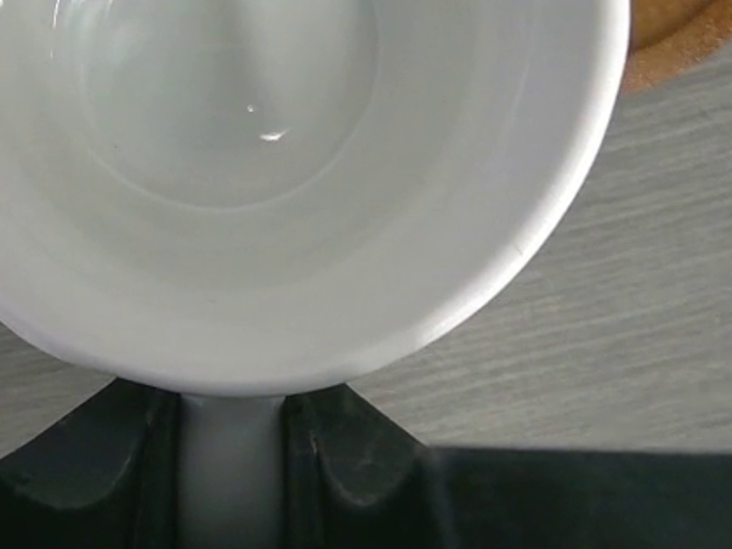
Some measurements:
- What's the distance to pixel (x=124, y=316) from the camera position?
- ~9.4 cm.
- What's the distance to pixel (x=230, y=464) from the camera position?
- ~10.4 cm.
- What's the distance to pixel (x=304, y=539) from the camera position?
- ~9.2 cm.
- What's the distance to pixel (x=706, y=30) from the camera position?
- ~19.8 cm.
- What's the distance to pixel (x=129, y=386) from the camera position?
- ~10.2 cm.
- What's the distance to pixel (x=513, y=44) from the camera position?
- ~10.0 cm.
- I want to know how far pixel (x=692, y=6) is from the camera.
- ~19.7 cm.
